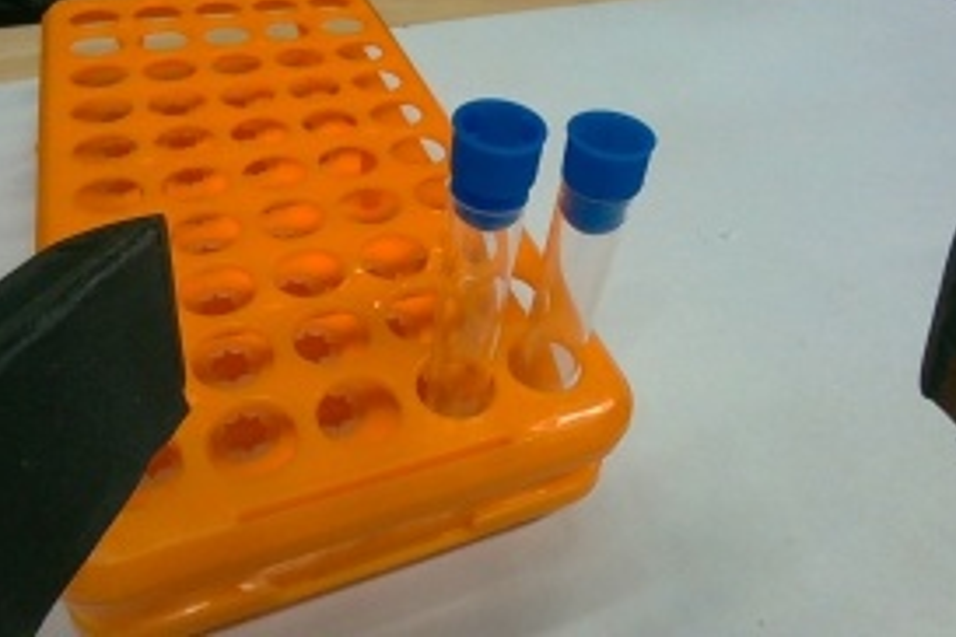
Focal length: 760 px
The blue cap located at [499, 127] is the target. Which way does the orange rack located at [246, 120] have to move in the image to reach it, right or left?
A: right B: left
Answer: A
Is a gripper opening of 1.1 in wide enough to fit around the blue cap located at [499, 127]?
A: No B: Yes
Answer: B
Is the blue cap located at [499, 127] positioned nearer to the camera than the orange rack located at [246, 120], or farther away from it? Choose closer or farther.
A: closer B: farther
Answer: A
